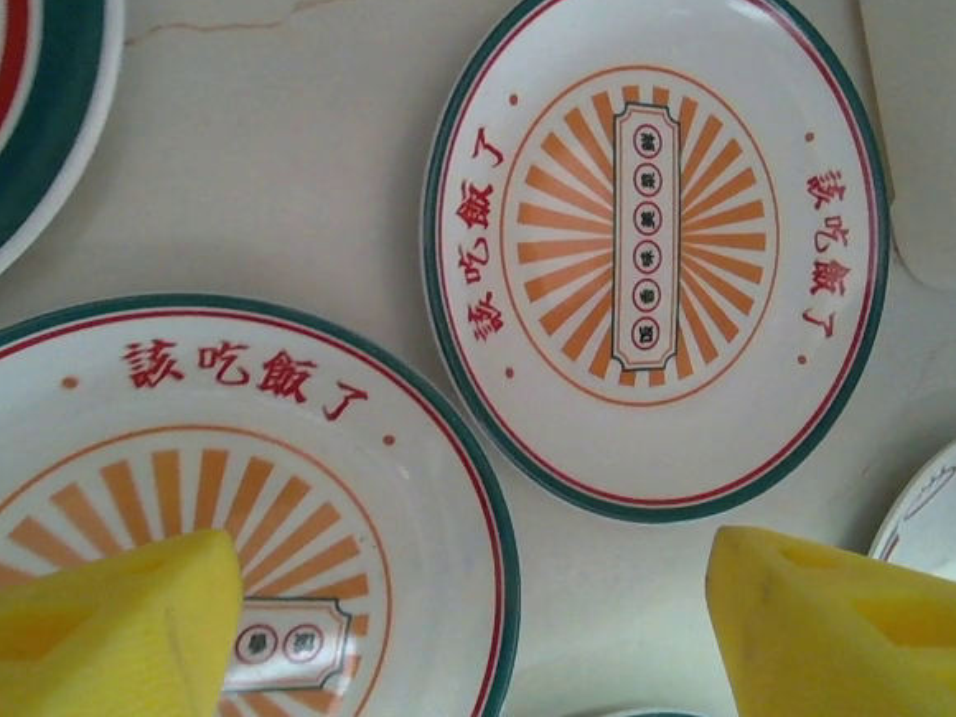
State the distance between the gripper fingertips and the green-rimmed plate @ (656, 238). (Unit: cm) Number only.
15.6
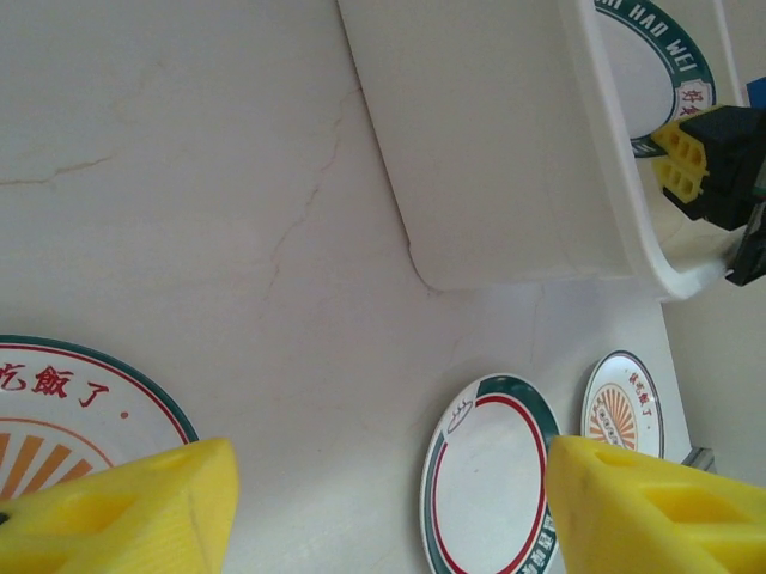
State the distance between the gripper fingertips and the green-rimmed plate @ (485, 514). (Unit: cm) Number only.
32.8
